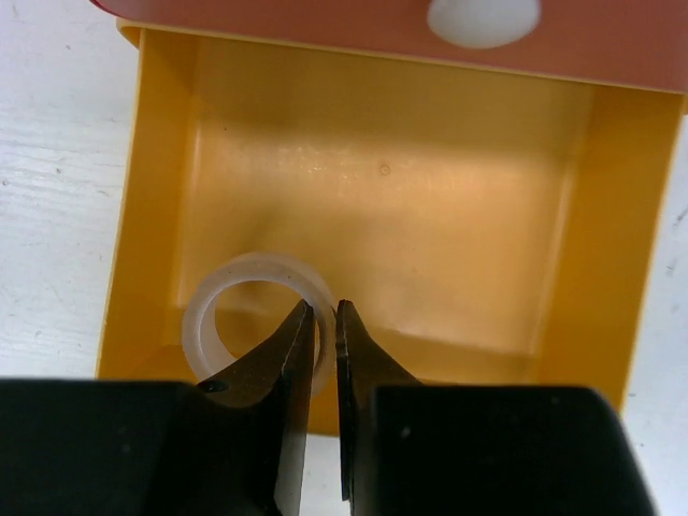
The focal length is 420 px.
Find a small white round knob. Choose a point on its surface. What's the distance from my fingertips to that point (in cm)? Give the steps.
Where the fingertips would meet: pixel (326, 311), depth ≈ 14.9 cm
Small white round knob: pixel (471, 24), depth ≈ 8.3 cm
Forward = object depth - fingertip depth = 8.3 - 14.9 = -6.6 cm
Right of the fingertips ≈ 3.2 cm
Down from the fingertips ≈ -6.5 cm
Distance = √(forward² + right² + down²) = √((-6.6)² + 3.2² + (-6.5)²) = 9.8 cm
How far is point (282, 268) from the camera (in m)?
0.156
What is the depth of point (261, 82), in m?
0.190
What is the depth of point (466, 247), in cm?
20.3
